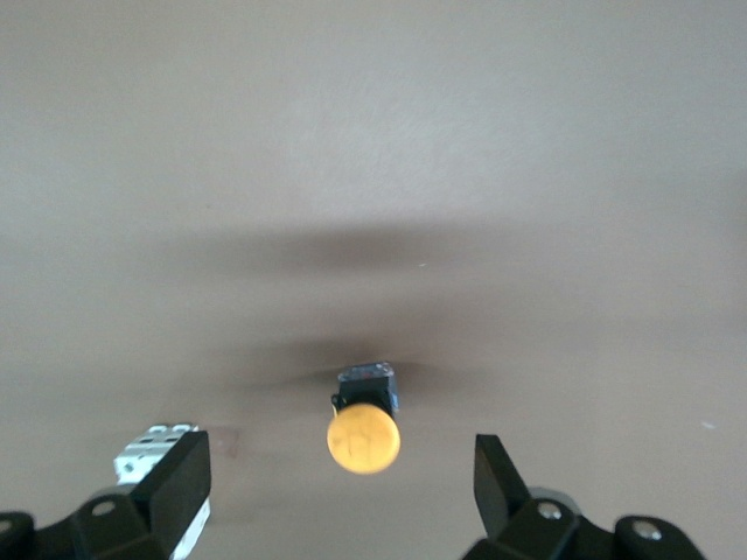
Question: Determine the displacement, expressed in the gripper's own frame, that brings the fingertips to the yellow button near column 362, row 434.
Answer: right: 0.4 centimeters, down: 3.1 centimeters and forward: 7.6 centimeters

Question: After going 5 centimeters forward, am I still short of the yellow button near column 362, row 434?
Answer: yes

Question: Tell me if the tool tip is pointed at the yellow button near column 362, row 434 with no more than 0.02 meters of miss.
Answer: no

